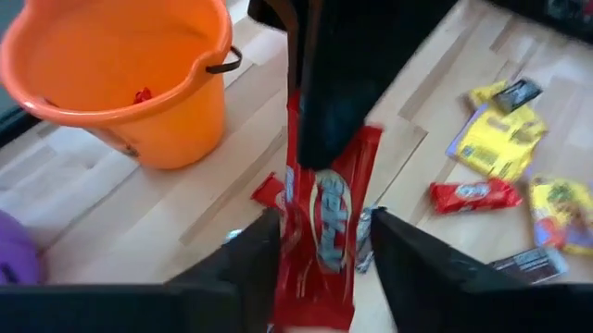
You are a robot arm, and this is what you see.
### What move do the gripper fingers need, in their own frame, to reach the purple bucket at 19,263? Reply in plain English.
233 millimeters left, 96 millimeters down and 100 millimeters forward in the hand's frame.

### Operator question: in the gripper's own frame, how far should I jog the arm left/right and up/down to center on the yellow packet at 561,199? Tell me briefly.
Move 257 millimeters right and 77 millimeters down.

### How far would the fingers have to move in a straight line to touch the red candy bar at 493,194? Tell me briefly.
Around 268 millimeters to the red candy bar at 493,194.

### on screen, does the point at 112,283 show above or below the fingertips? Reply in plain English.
The point at 112,283 appears below the fingertips in the image.

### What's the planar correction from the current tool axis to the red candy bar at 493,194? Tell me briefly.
Go 186 millimeters right and 72 millimeters down.

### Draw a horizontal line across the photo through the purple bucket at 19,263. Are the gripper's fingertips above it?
Yes.

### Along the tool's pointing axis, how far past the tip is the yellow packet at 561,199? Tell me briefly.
Something like 179 millimeters.

